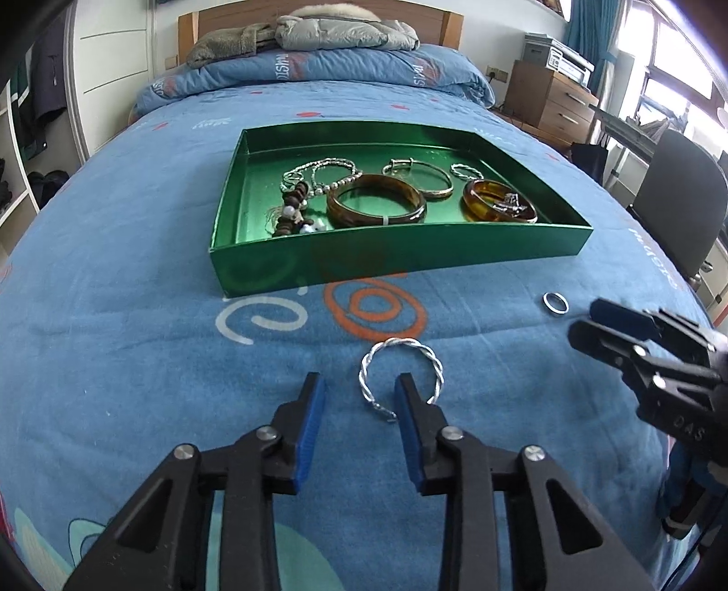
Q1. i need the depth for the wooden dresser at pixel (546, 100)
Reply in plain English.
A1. Around 105.3 cm.

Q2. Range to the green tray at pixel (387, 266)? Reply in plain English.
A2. Maybe 15.8 cm.

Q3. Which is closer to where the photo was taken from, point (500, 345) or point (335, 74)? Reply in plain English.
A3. I'd say point (500, 345).

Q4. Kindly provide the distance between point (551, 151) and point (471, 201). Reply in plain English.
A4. Straight line: 64.4 cm.

